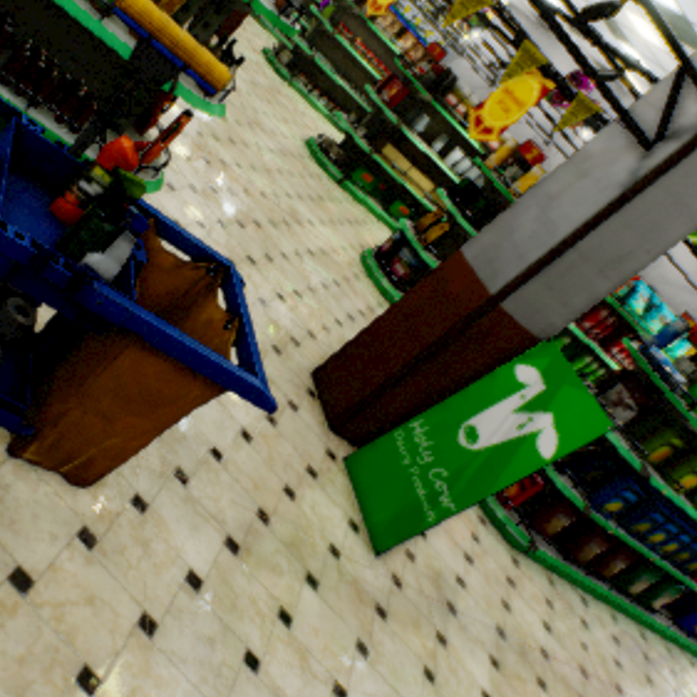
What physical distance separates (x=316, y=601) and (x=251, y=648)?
2.43 ft

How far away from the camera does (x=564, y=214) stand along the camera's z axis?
5583 mm

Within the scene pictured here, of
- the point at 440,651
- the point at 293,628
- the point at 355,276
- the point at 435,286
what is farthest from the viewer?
the point at 355,276

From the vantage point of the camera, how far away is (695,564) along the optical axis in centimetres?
873

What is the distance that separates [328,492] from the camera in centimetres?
545

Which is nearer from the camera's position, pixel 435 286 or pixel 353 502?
pixel 353 502

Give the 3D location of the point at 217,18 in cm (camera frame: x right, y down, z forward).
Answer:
(-75, -185, 426)

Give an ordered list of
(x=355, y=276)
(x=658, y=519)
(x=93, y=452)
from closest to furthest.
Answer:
(x=93, y=452), (x=658, y=519), (x=355, y=276)

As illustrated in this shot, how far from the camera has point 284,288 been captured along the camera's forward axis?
7.40 meters

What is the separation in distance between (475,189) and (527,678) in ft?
19.1

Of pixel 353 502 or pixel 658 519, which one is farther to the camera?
pixel 658 519

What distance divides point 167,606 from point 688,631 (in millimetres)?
7887

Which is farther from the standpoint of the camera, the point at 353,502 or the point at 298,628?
the point at 353,502

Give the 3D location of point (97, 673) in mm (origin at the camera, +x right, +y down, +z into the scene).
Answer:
(-959, 1217, 2973)

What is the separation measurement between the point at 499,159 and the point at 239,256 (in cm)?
431

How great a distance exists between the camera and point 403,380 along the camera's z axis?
19.5ft

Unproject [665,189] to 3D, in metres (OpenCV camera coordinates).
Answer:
(1.99, -1.04, 5.37)

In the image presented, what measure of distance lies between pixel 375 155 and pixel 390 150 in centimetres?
25

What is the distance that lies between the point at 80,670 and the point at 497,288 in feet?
12.3

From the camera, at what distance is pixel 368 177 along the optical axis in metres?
12.7

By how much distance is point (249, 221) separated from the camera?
25.9 ft

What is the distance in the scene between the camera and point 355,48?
50.6ft

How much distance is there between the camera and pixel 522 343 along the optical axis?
5.99 meters
